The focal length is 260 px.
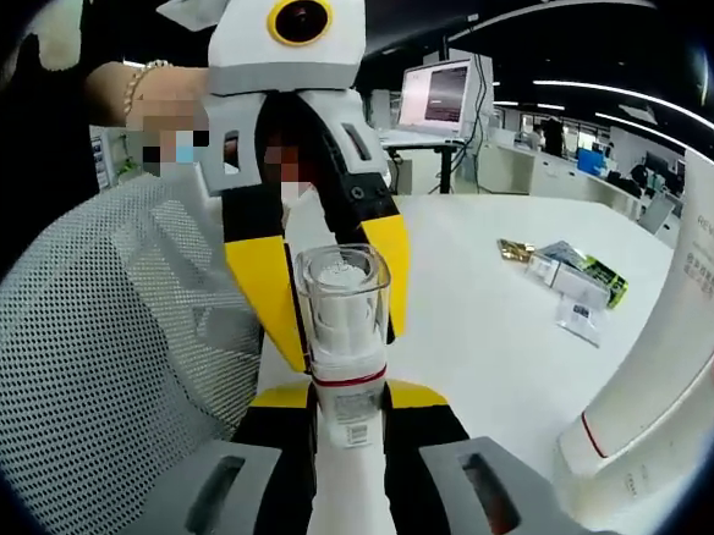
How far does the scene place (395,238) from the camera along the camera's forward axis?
0.335ft

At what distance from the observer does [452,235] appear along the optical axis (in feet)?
1.267

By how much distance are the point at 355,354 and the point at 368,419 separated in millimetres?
40

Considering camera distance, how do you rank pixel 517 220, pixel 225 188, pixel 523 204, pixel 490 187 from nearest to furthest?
pixel 225 188 < pixel 517 220 < pixel 523 204 < pixel 490 187

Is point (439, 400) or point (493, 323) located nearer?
point (439, 400)

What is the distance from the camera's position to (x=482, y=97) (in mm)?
521

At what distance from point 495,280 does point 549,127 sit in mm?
5150

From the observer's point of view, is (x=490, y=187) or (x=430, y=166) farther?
(x=490, y=187)

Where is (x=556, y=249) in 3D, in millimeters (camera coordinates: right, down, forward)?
(329, -30, 332)

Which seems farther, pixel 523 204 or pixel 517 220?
pixel 523 204

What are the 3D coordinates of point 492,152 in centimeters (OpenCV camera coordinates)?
(192.5, -163.9, 305.3)

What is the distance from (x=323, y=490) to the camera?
0.346 feet

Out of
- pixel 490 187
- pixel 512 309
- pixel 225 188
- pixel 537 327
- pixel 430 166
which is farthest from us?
pixel 490 187

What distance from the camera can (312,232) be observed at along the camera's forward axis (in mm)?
410

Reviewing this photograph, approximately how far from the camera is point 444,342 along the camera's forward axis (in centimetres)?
20.4

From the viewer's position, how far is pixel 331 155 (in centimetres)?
10.4

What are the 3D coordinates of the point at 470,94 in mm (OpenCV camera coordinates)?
(292, -442, 507)

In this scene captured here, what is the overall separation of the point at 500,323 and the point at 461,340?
5.0 centimetres

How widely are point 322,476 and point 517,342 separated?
191 mm

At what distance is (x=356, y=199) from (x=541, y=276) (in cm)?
29.9

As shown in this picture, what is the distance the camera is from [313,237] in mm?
391

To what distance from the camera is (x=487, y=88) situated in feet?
1.702

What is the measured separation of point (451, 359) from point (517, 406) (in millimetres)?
68
